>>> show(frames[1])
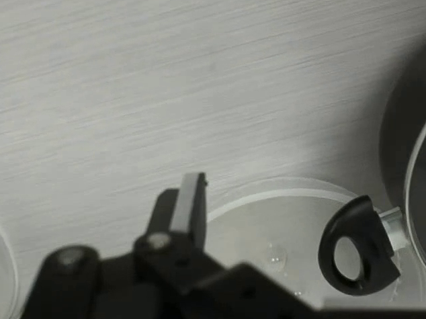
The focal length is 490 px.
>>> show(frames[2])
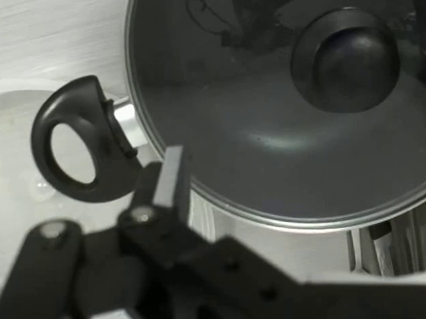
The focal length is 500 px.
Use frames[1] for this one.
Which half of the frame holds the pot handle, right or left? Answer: right
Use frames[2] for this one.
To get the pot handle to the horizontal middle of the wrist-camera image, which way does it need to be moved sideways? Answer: right
